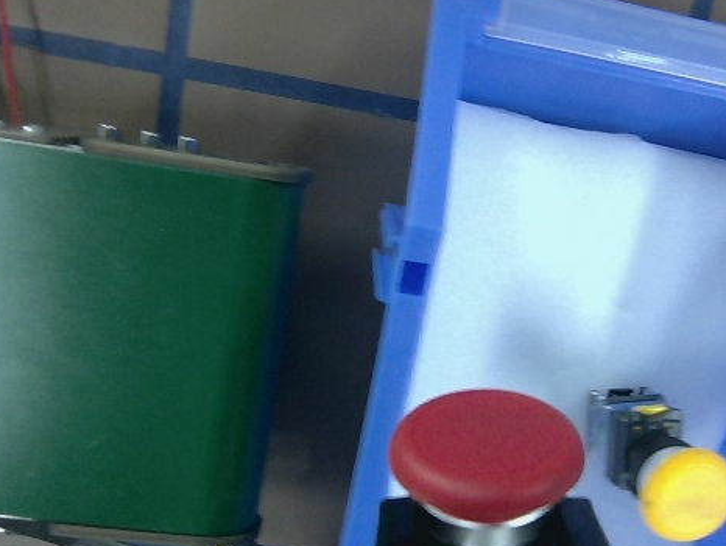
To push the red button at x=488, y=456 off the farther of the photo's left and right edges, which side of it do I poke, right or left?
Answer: right
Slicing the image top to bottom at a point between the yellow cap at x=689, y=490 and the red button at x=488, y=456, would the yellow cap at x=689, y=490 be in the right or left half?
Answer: right
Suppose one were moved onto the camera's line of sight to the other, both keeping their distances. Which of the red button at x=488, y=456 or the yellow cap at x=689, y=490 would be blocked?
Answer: the yellow cap
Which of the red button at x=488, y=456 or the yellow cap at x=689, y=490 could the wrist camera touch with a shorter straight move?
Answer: the red button
